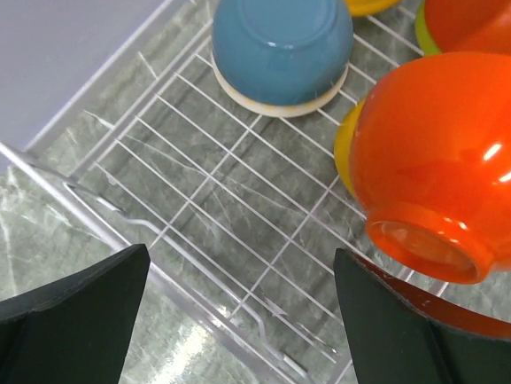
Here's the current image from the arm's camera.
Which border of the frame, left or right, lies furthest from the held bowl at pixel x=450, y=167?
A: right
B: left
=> B
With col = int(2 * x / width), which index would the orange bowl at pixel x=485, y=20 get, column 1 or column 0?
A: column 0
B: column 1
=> B
